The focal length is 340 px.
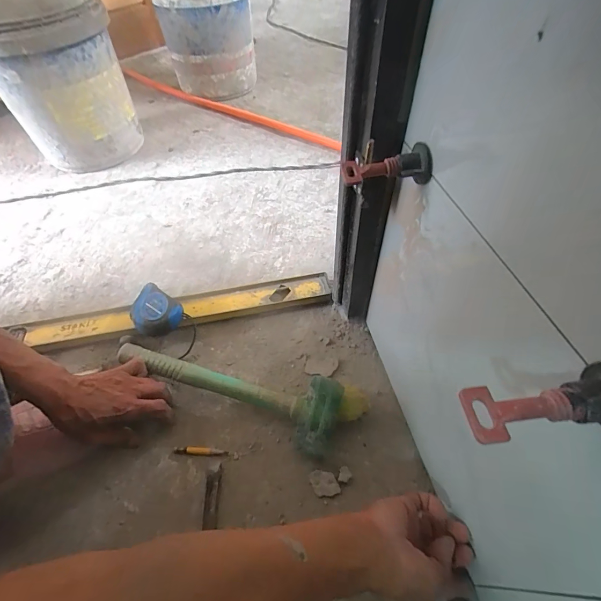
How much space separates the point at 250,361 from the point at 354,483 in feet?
0.741

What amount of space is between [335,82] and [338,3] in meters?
1.506

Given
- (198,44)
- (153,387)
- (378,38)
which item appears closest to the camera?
(378,38)

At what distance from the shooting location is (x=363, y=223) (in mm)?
396

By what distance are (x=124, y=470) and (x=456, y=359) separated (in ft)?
1.387

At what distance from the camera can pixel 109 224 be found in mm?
775

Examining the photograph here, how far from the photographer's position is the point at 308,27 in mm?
1784

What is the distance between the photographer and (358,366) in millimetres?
521

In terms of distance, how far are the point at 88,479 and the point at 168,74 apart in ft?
5.090

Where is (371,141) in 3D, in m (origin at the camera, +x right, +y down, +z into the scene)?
(0.065, -0.146, 0.313)

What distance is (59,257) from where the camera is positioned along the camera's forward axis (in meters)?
0.707

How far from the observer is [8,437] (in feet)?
1.105

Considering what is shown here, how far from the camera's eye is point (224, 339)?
1.822 feet

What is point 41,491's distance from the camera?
418 mm

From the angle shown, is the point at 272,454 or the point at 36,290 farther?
the point at 36,290

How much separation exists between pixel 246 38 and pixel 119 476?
125.8cm

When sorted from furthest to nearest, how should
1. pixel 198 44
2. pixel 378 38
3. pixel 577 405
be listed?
pixel 198 44 > pixel 378 38 > pixel 577 405

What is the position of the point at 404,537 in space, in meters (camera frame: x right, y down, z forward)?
(0.092, 0.211, 0.304)

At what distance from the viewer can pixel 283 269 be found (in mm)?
655

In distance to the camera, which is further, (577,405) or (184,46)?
(184,46)

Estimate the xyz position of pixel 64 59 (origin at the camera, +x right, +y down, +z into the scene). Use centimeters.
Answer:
(-50.9, -52.0, 73.6)

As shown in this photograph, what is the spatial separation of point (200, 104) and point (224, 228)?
2.092ft

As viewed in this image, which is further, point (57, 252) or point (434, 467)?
point (57, 252)
